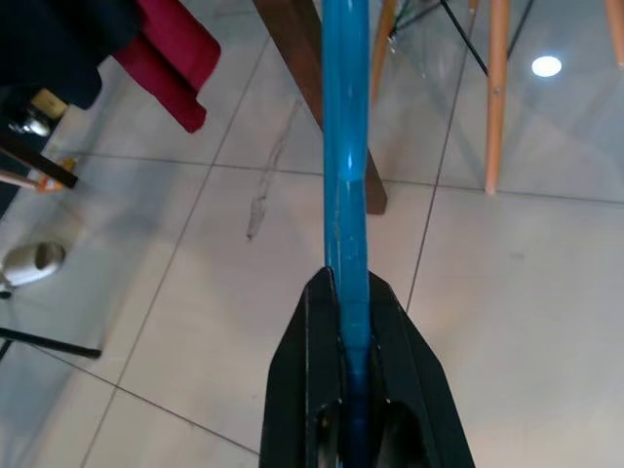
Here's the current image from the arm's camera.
Input: Work out how far pixel (65, 265) is from the camera's viewpoint. Use cm. Leave out the unit.
Output: 120.9
Input: Give the depth of pixel (415, 142) relative to the camera. Use cm. Leave out the unit.
Output: 84.3
Input: Measure the straight-line distance from pixel (517, 423) to pixel (415, 142). Use cm. Leave out the unit.
Output: 54.8
Input: the depth at pixel (280, 198), in cm? Leave out the unit.
Output: 92.9
Input: In the actual world, pixel (280, 198) is how far from pixel (319, 317), in cm? Leave out the unit.
Output: 85.9
Input: Of pixel (517, 423) and pixel (103, 429), which has the smaller depth?
Output: pixel (517, 423)
Input: Of pixel (319, 317) and pixel (206, 219), which has the smaller depth?
Output: pixel (319, 317)
Input: Distance of pixel (103, 429) relative to pixel (65, 265), in cm? Leave out the unit.
Output: 54.2
